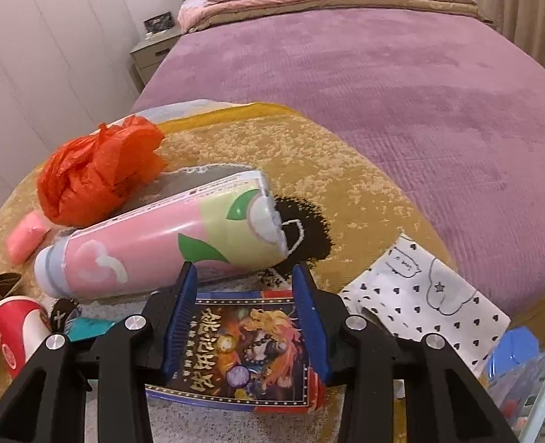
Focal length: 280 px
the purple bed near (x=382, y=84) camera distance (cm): 56.6
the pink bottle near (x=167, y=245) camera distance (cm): 11.8
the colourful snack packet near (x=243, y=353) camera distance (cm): 11.4
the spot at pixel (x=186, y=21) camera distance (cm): 108.4
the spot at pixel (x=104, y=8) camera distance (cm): 119.9
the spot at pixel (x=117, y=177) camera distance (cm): 17.4
